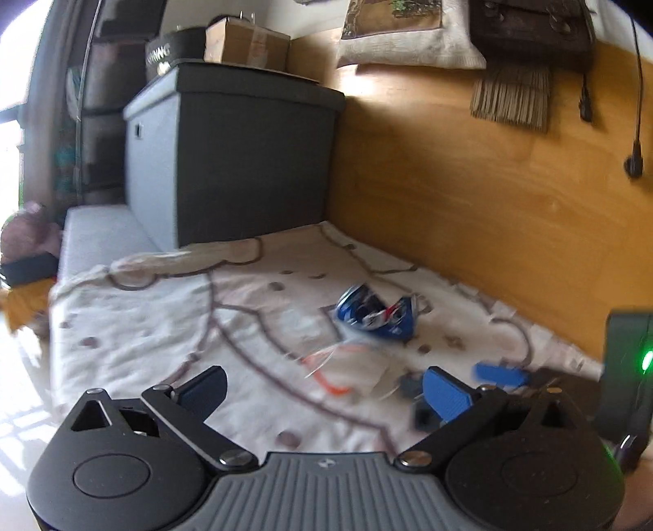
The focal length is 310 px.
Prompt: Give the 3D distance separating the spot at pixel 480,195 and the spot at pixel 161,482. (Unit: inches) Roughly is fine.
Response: 22 in.

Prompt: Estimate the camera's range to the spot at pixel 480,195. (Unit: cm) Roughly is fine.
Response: 45 cm.

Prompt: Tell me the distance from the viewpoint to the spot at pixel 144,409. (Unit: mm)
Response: 77 mm.

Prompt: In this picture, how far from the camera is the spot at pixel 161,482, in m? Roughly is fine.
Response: 0.05 m.

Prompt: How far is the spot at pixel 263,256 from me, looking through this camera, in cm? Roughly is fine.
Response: 56 cm.

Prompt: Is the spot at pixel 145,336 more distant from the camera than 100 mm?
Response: Yes.

